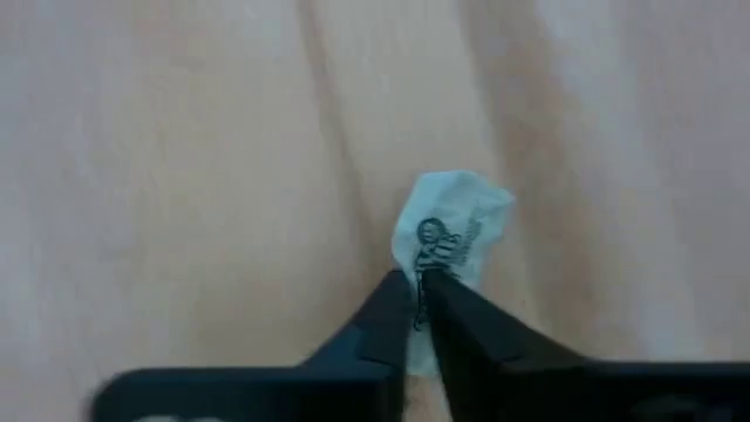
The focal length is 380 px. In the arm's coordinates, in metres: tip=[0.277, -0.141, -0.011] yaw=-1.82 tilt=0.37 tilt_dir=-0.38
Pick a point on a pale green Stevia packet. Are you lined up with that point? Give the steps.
Pale green Stevia packet: pixel (451, 229)
Where the gripper would land: (412, 280)
Offset right in the image ≈ 0.009 m
Offset up in the image ≈ 0.016 m
Image right, in the arm's axes = (cos(yaw), sin(yaw)) = (cos(-1.82), sin(-1.82)) = (-0.247, -0.969)
Image up, in the arm's axes = (-sin(yaw), cos(yaw)) = (0.969, -0.247)
Move = offset right × image right + offset up × image up = 0.009 × (-0.247, -0.969) + 0.016 × (0.969, -0.247) = (0.013, -0.013) m
New position = tip + move = (0.277, -0.141) + (0.013, -0.013) = (0.290, -0.154) m
Length of the move = √(0.013² + (-0.013)²) = 0.018 m
Lined up (within 0.02 m)? 0.018 < 0.02, so yes
